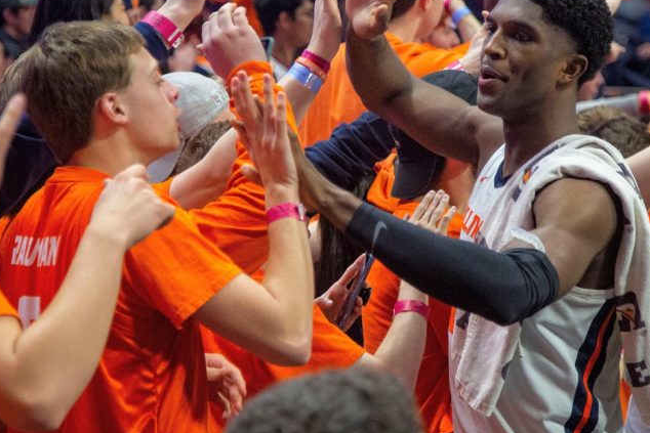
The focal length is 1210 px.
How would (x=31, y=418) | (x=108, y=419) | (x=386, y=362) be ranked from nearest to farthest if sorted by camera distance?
1. (x=31, y=418)
2. (x=108, y=419)
3. (x=386, y=362)

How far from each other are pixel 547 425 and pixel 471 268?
536 mm

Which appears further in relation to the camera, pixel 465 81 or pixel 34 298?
pixel 465 81

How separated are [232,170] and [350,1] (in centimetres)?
65

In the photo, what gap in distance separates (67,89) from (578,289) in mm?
1217

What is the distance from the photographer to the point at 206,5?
37.9 feet

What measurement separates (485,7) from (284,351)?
3115 millimetres

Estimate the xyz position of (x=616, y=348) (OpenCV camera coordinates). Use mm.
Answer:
(694, 315, 2878)

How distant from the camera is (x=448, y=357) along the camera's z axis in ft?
10.7

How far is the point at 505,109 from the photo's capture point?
2.96 m

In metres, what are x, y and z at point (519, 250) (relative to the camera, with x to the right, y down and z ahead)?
(0.41, 0.07, 2.56)

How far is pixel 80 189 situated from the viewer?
2490 mm

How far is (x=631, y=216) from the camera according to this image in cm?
268

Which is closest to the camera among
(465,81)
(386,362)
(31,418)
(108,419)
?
(31,418)

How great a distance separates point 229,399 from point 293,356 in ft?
1.62

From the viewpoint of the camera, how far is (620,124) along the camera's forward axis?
476cm

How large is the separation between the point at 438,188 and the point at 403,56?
1.45 meters

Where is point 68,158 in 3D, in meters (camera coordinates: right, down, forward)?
(-0.55, -0.13, 2.61)

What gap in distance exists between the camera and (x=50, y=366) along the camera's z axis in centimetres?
199

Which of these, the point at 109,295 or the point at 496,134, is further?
the point at 496,134

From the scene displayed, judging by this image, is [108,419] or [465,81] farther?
[465,81]

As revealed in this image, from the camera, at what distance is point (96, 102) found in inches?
100

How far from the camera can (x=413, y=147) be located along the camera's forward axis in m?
3.67
